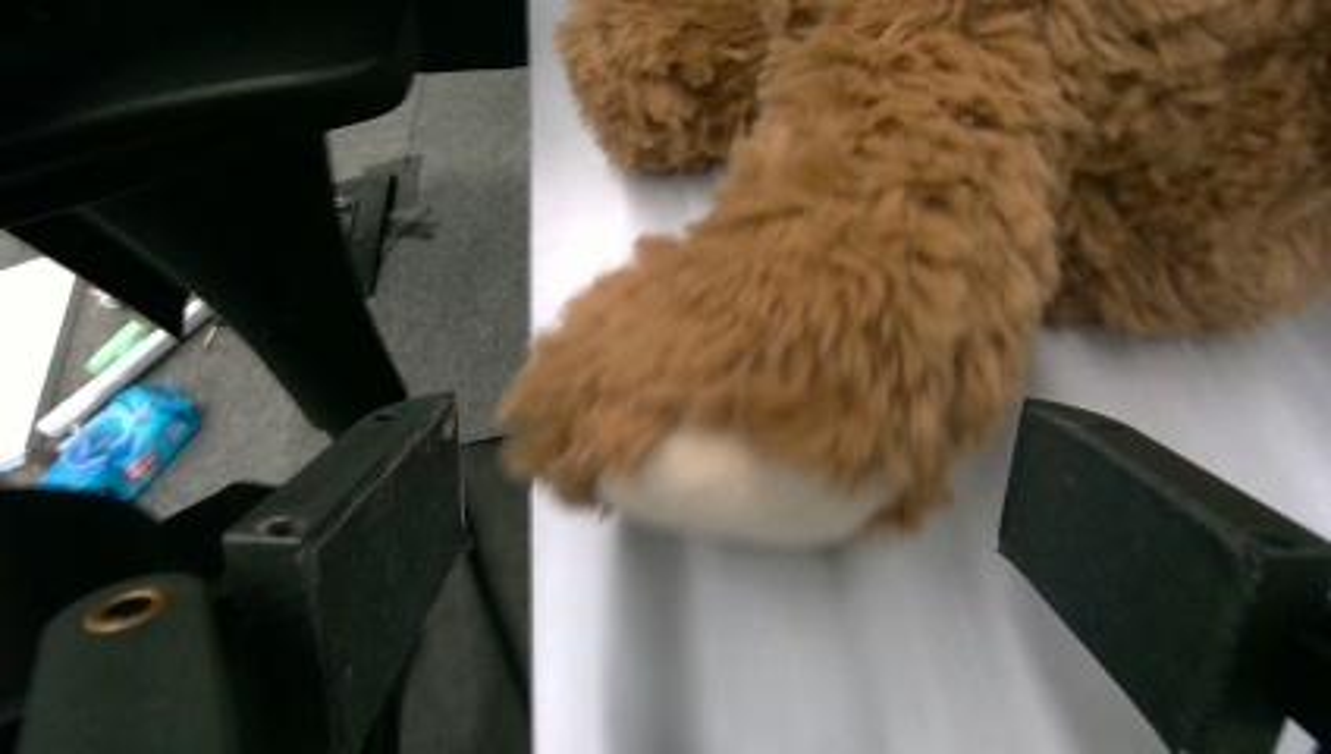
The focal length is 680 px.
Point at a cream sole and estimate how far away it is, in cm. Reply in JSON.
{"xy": [739, 485], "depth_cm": 10.5}
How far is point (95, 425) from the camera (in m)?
1.01
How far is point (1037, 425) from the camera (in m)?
0.09
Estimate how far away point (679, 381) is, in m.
0.10
